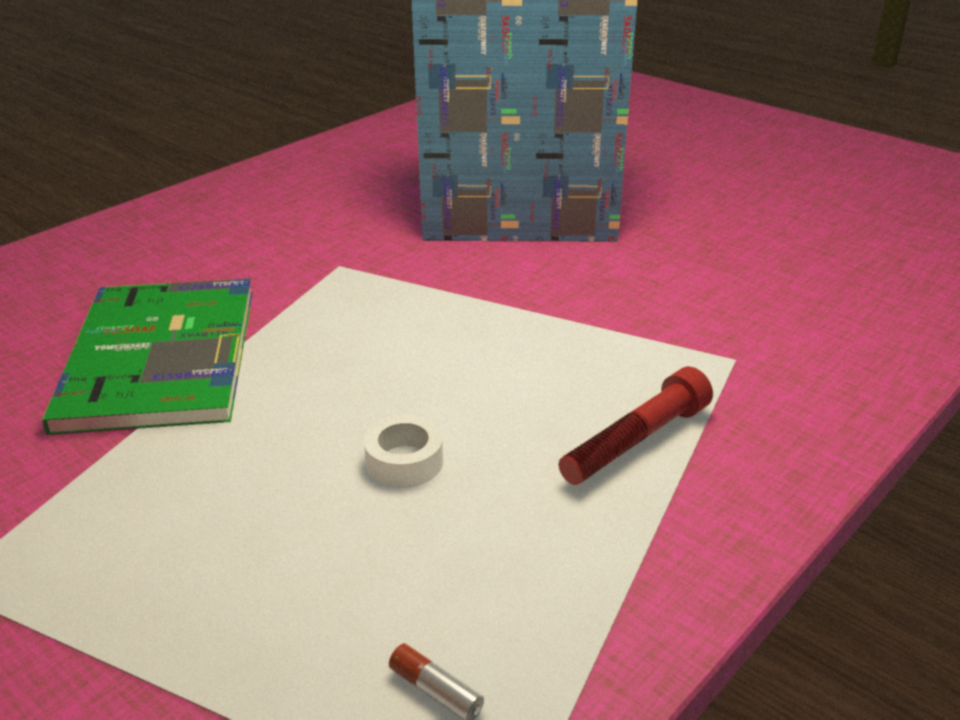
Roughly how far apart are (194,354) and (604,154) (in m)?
0.376

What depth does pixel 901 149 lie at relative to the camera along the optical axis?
1.050m

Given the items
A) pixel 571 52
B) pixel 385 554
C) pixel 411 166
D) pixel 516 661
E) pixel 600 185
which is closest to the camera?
pixel 516 661

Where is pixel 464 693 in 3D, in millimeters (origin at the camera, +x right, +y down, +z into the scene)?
(-7, 157, 460)

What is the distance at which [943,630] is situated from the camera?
4.226ft

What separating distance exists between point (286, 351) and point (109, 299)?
15.8cm

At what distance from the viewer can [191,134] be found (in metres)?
2.792

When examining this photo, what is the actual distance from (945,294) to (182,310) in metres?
0.608

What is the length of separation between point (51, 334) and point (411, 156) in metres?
0.435

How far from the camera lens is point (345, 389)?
68.8 centimetres

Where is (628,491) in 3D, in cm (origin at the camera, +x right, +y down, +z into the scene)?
(9.1, 8.0, 59.7)

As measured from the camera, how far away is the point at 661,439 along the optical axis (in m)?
0.639

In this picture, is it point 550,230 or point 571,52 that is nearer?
point 571,52

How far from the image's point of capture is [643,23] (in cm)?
371.5

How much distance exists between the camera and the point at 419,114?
32.03 inches

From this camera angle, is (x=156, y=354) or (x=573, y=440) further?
(x=156, y=354)

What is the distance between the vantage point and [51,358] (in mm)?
726

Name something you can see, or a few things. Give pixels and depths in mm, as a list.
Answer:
- book (154,358): 699 mm
- battery (436,682): 466 mm
